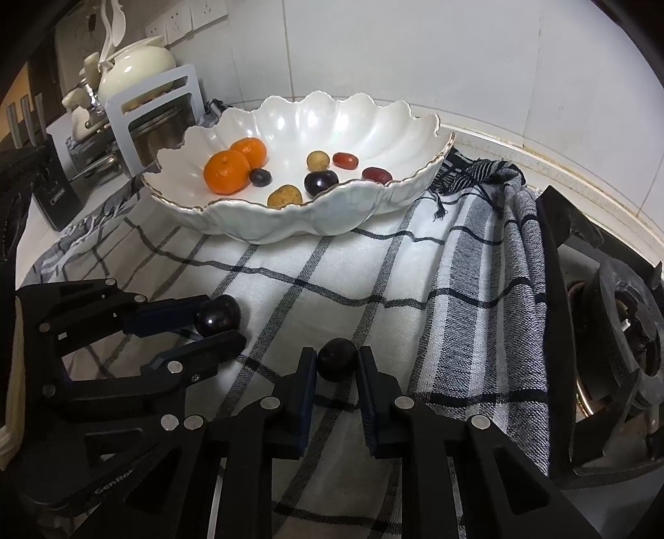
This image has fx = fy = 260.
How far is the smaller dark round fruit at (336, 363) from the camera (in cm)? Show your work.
True span: about 2.2 cm
Endpoints: (336, 382), (338, 337)
Span in the image = sqrt((338 - 336)^2 + (382 - 337)^2) = 45 px
Distance = focal length * true span / span in the image = 260 * 2.2 / 45 = 12.7 cm
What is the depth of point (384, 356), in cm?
13.4
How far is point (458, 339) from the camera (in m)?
0.125
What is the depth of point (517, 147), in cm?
23.8
